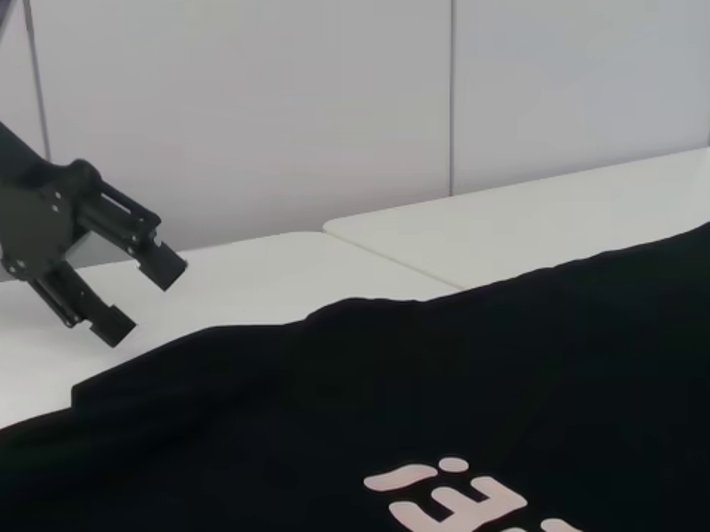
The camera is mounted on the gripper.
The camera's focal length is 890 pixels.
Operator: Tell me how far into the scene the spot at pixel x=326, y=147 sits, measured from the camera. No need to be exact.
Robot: 87 cm or so.
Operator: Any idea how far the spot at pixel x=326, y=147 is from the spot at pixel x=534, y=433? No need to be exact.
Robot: About 49 cm apart.
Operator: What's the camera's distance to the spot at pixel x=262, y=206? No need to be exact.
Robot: Roughly 85 cm.
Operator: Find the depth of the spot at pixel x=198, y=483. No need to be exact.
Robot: I'd say 39 cm.
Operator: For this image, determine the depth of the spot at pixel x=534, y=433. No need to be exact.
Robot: Maybe 43 cm.
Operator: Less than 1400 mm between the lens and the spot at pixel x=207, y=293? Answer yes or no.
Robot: yes
